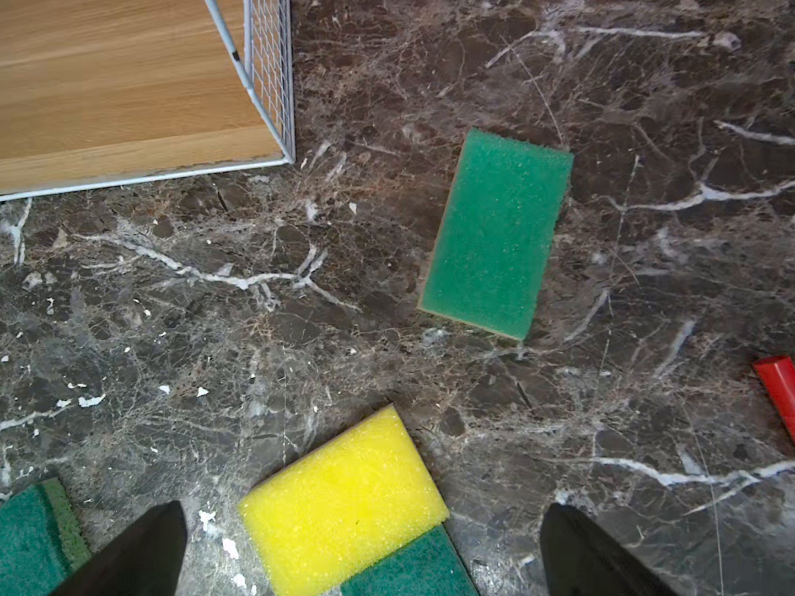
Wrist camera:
<question>Without moving the gripper, would the paler green sponge at (20,549) need to be moved left to get in line with it?
A) No B) Yes</question>
<answer>A)</answer>
<question>Camera directions only: what left/right, up/down and forward/back move takes the paler green sponge at (20,549) to the yellow sponge at (355,499)?
A) right 222 mm, down 41 mm, back 21 mm B) left 222 mm, up 41 mm, back 21 mm C) right 222 mm, up 41 mm, back 21 mm D) left 222 mm, down 41 mm, back 21 mm</question>
<answer>C)</answer>
